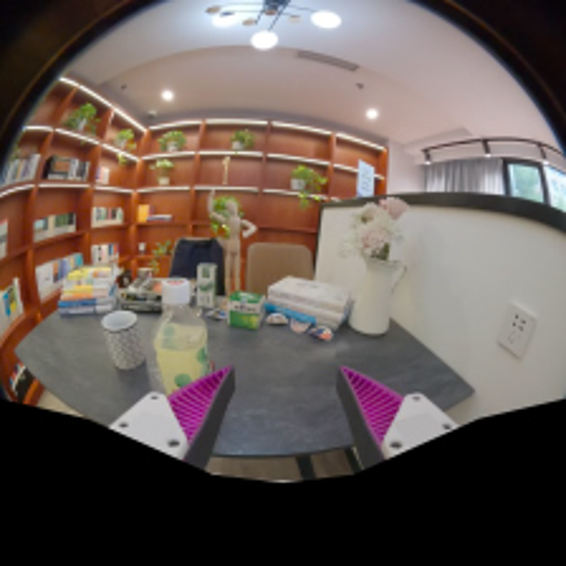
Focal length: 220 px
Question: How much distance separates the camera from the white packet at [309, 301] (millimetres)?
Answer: About 624 mm from the camera.

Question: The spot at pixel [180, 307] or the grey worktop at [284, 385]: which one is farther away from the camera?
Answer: The grey worktop at [284, 385], by depth.

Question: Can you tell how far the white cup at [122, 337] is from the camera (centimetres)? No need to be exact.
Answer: Its depth is about 31 cm.

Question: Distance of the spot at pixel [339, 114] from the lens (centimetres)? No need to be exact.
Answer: I'd say 196 cm.

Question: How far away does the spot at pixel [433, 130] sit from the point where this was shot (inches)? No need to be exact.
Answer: Roughly 64 in.

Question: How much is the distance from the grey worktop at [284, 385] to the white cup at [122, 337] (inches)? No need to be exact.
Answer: About 12 in, straight-line.

